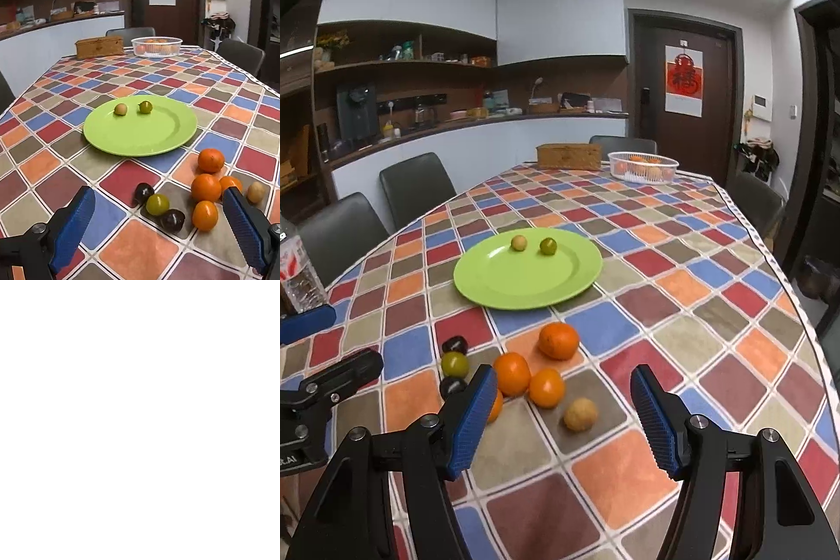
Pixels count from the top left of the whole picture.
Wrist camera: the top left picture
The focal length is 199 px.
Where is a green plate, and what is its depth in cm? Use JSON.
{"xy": [160, 139], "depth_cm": 35.3}
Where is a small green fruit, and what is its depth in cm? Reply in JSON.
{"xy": [144, 106], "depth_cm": 41.8}
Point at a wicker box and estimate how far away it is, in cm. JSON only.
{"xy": [99, 46], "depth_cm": 92.9}
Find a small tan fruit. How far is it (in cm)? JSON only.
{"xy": [120, 108], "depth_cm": 41.4}
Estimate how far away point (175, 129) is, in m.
0.377
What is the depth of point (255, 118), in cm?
43.2
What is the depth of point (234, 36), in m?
1.991
